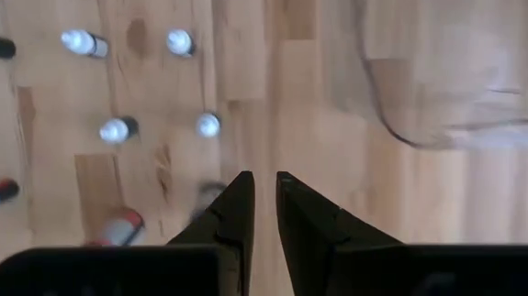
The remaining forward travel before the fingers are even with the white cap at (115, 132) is 118 millimeters.
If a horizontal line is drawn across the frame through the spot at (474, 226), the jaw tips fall above it.
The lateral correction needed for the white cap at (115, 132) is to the left.
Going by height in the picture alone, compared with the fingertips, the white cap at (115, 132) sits higher.
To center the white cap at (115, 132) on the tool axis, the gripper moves 106 millimeters left and 25 millimeters down.
